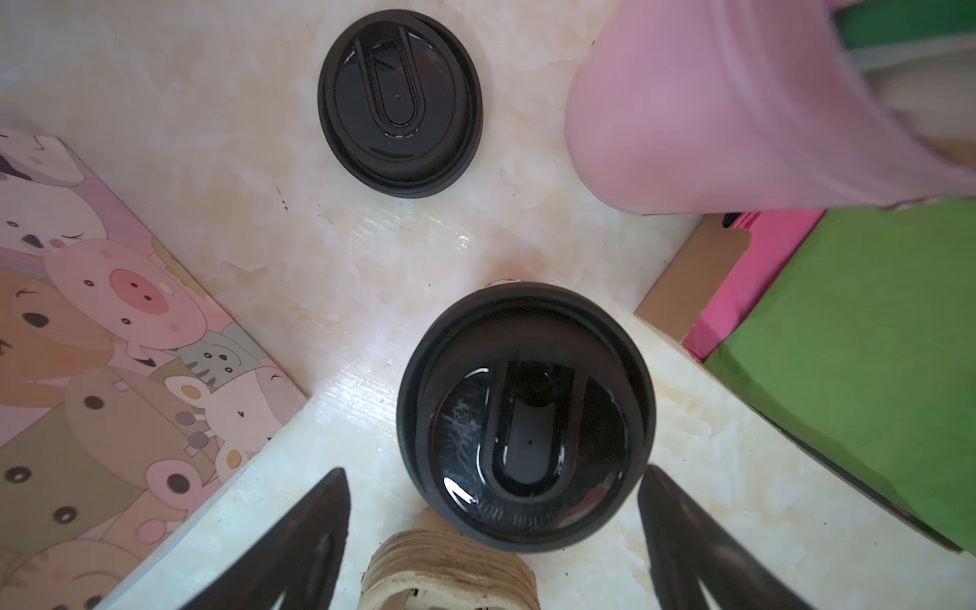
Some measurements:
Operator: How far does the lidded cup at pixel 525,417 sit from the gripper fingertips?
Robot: Estimated at 20 mm.
